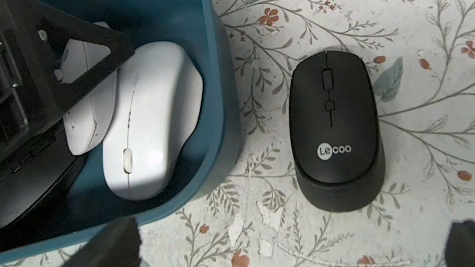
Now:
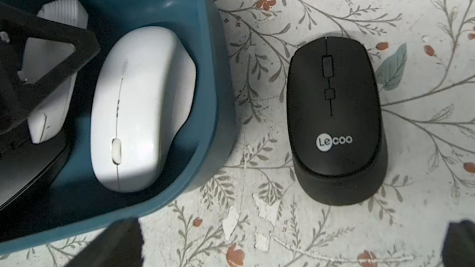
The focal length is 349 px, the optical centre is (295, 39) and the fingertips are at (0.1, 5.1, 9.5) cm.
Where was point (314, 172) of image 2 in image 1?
[315, 180]
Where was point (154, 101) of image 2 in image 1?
[163, 113]
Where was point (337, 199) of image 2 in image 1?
[337, 206]
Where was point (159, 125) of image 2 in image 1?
[168, 136]
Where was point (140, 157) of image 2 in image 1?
[150, 166]
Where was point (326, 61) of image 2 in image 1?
[326, 74]
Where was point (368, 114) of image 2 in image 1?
[367, 125]
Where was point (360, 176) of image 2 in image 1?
[359, 183]
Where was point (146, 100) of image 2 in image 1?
[156, 112]
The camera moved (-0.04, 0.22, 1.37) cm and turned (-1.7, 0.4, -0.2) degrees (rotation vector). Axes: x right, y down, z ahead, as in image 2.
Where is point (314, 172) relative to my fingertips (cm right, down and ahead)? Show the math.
In image 1: (315, 180)
Lens distortion: small
With the camera's turn undone = (315, 180) rotated by (1.7, -0.4, 0.2) degrees = (312, 168)
Shift in y = 168 - 172 = -4 px, too small to triangulate
Estimated depth ~ 20.1 cm
Right of the camera ~ 1.1 cm
Down from the camera ~ 7.2 cm
Offset = (right, down, depth) - fingertips = (1.1, 7.2, 20.1) - (0.1, 5.1, 9.5) = (1.0, 2.1, 10.6) cm
Is that point where the fingertips would close? no
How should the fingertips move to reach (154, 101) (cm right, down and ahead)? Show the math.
In image 1: (163, 113)
Lens distortion: small
With the camera's turn undone = (163, 113) rotated by (1.7, -0.4, 0.2) degrees = (161, 102)
Shift in x = 161 - 154 = 7 px, too small to triangulate
Estimated depth ~ 23.3 cm
Right of the camera ~ -9.4 cm
Down from the camera ~ 3.9 cm
Offset = (right, down, depth) - fingertips = (-9.4, 3.9, 23.3) - (0.1, 5.1, 9.5) = (-9.5, -1.2, 13.8) cm
Is that point where the fingertips would close? no
